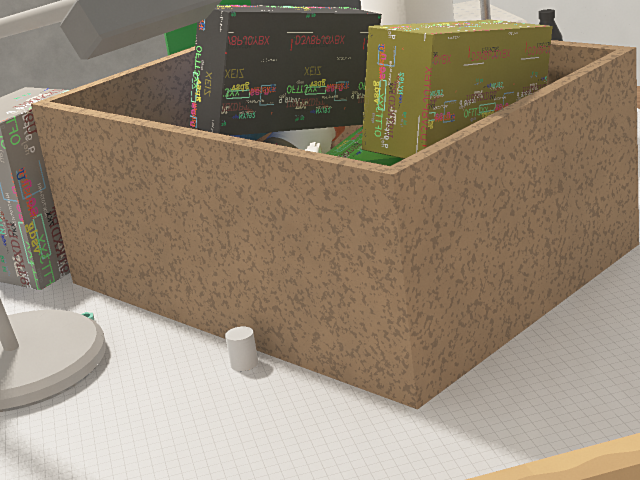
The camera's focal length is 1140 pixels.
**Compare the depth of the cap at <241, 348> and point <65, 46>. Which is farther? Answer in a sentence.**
For the cap at <241, 348> versus point <65, 46>, the deeper object is point <65, 46>.

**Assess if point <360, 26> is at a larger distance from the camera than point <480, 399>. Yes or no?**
Yes

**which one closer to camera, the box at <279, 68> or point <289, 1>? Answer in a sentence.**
Depth-wise, of the box at <279, 68> and point <289, 1>, the nearer is the box at <279, 68>.

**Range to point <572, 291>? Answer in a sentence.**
The distance between the lens and point <572, 291> is 35.1 inches.

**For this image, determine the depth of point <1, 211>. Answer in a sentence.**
The distance between the lens and point <1, 211> is 39.8 inches.

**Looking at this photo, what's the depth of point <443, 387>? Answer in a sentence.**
Relative to the camera, point <443, 387> sits at a depth of 31.0 inches.

